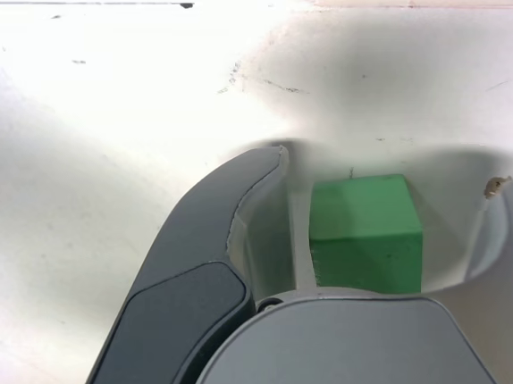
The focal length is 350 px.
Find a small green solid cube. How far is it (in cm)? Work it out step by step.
Pixel: (366, 230)
Edge pixels: (309, 234), (422, 234)
Size in the image = 422 - 309 = 113 px
True size: about 3.9 cm
Distance = focal length * true size / size in the image = 350 * 3.9 / 113 = 12.1 cm
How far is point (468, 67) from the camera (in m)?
0.126
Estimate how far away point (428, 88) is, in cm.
13.1
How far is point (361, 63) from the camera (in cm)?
12.9
